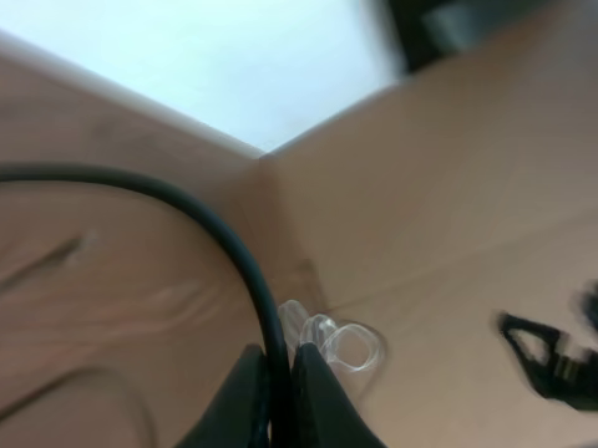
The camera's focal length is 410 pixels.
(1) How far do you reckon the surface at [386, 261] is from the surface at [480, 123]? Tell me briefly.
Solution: My estimate is 35.1 cm.
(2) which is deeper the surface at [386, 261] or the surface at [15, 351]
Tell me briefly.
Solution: Looks like the surface at [386, 261].
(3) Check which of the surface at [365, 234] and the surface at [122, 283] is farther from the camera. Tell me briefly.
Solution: It would be the surface at [365, 234].
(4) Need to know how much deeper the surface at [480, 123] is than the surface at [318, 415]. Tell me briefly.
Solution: Looks like 79.4 cm.
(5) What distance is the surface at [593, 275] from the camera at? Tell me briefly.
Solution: 77.5 cm, roughly.
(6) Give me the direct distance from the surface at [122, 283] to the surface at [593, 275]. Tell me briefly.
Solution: About 82.1 cm, straight-line.
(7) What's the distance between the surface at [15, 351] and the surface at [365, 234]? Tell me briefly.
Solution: Roughly 73.9 cm in a straight line.
